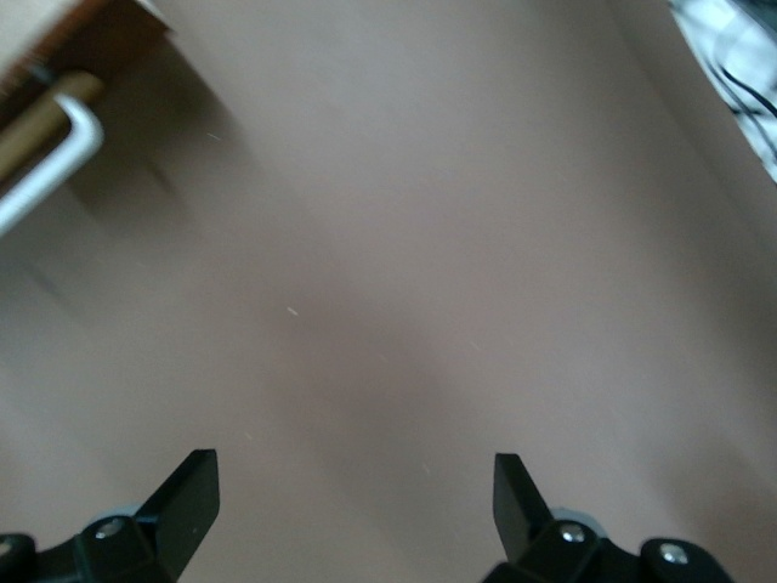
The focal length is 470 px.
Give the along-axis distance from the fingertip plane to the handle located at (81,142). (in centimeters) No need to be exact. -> It's 18 centimeters.
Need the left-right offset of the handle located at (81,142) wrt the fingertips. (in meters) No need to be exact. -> From here, 0.20 meters to the left.
